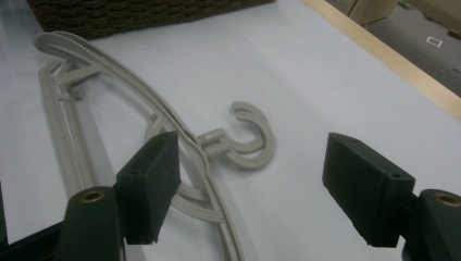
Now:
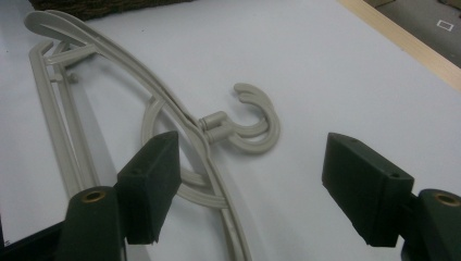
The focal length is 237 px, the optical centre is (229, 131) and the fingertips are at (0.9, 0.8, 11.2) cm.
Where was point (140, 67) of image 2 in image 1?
[143, 86]
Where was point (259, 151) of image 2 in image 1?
[256, 167]
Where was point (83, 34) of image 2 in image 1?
[89, 54]
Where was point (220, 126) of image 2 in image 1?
[218, 143]
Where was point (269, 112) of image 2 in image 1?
[265, 129]
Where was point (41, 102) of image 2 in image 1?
[48, 119]
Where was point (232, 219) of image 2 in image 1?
[230, 233]
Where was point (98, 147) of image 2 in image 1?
[101, 161]
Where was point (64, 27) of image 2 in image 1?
[71, 47]
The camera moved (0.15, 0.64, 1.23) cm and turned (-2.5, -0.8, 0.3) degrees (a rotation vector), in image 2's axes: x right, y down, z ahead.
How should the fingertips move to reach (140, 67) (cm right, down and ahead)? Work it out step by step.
Match in image 1: (143, 86)
Lens distortion: small
Without the rotation = (143, 86) rotated by (2.5, 0.8, -0.3) degrees = (146, 76)
Parallax in y = 76 − 67 = 9 px, too small to triangulate
Estimated depth ≈ 26.5 cm
Right of the camera = (x − centre x) × depth ÷ focal length = (140 − 229) × 26.5 ÷ 237 = -10.0 cm
Down from the camera = (y − centre y) × depth ÷ focal length = (67 − 131) × 26.5 ÷ 237 = -7.2 cm
From the fingertips = (right, down, depth) − fingertips = (-10.0, -7.2, 26.5) − (0.9, 0.8, 11.2) = (-10.9, -8.0, 15.3) cm
Between the fingers? no
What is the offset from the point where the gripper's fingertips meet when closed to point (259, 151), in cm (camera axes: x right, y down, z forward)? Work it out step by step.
Match in image 1: (256, 167)
Lens distortion: small
Without the rotation = (256, 167) rotated by (2.5, 0.8, -0.3) degrees = (259, 156)
Parallax in y = 156 − 151 = 5 px, too small to triangulate
Estimated depth ≈ 22.7 cm
Right of the camera = (x − centre x) × depth ÷ focal length = (259 − 229) × 22.7 ÷ 237 = 2.9 cm
Down from the camera = (y − centre y) × depth ÷ focal length = (151 − 131) × 22.7 ÷ 237 = 1.9 cm
From the fingertips = (right, down, depth) − fingertips = (2.9, 1.9, 22.7) − (0.9, 0.8, 11.2) = (2.0, 1.1, 11.5) cm
Between the fingers? no
